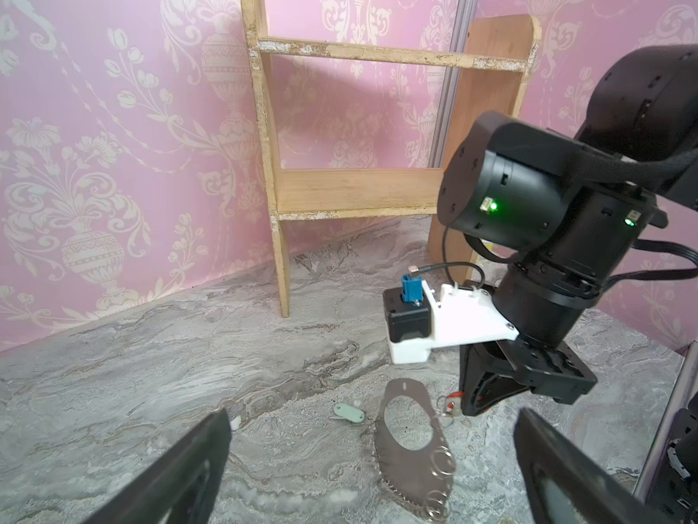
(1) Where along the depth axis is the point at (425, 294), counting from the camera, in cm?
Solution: 21.1 cm.
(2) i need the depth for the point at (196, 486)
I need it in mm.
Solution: 85 mm, roughly.
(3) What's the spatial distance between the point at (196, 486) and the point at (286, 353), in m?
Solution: My estimate is 0.461 m.
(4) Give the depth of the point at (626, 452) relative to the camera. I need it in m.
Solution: Depth: 0.394 m.
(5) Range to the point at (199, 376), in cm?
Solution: Looks like 49.5 cm.
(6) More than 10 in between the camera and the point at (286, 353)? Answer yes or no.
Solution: Yes
